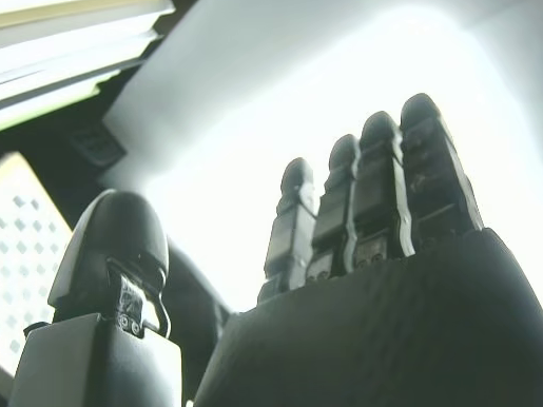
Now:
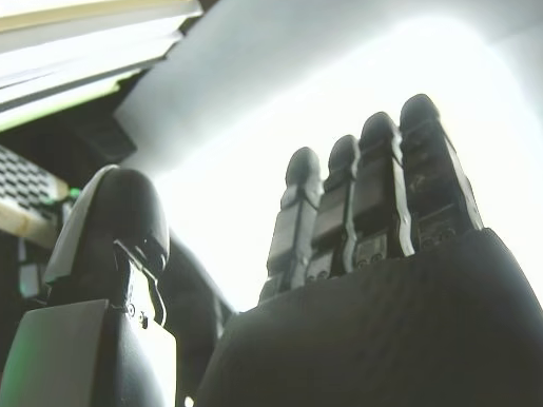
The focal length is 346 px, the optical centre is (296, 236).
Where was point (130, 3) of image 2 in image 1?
[99, 3]
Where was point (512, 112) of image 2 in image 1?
[496, 97]
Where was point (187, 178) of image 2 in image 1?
[177, 180]
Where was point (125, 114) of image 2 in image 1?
[114, 119]
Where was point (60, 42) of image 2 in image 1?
[28, 44]
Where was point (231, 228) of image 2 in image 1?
[224, 228]
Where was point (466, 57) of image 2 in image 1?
[446, 44]
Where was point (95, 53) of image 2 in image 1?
[68, 54]
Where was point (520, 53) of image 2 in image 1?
[500, 36]
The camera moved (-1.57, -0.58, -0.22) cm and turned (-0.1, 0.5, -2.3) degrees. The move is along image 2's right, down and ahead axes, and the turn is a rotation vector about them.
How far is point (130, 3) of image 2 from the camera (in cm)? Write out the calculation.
Same point in image 1: (99, 3)
Lens distortion: small
Corrected for the turn = (99, 3) rotated by (0.1, -0.5, 2.3) degrees = (104, -7)
Shift in x = 104 - 130 = -26 px
Pixels from centre = 104 - 296 = -192 px
Depth = (focal length × move right - pixels from centre × move ahead) / shift = (346 × (-1.57) - (-192) × (-0.22)) / (-26) = (-543.22 - 42.24) / (-26) = -585.46 / (-26) = 22.5 cm
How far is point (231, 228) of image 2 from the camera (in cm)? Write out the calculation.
Same point in image 1: (224, 228)
Lens distortion: small
Corrected for the turn = (224, 228) rotated by (0.1, -0.5, 2.3) degrees = (221, 224)
Shift in x = 221 - 231 = -10 px
Pixels from centre = 221 - 296 = -75 px
Depth = (focal length × move right - pixels from centre × move ahead) / shift = (346 × (-1.57) - (-75) × (-0.22)) / (-10) = (-543.22 - 16.5) / (-10) = -559.72 / (-10) = 56.0 cm
